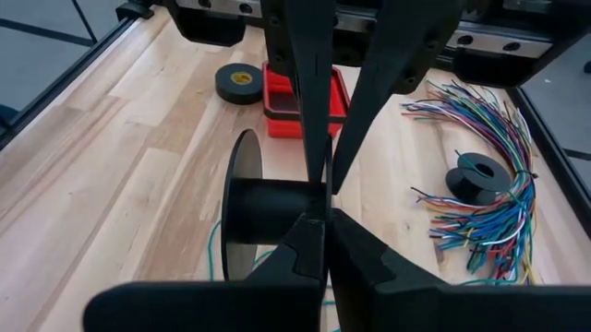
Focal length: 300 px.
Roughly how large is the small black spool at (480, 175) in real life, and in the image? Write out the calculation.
Real span ≈ 7.2 cm
Edges: (462, 202), (493, 159)
Span in the image = √((493 - 462)² + (202 - 159)²) = 53 px
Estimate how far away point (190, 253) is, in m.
0.289
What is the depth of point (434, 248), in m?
0.340
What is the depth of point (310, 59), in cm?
11.6
